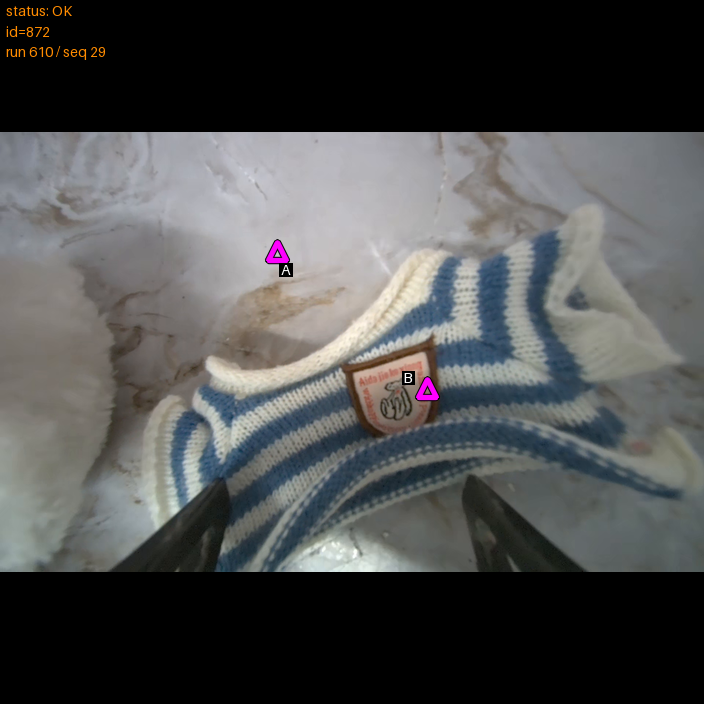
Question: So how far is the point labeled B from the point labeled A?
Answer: It's about 9.6 cm.

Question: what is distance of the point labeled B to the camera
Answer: That's 9.1 cm.

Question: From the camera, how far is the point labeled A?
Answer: 12.7 cm.

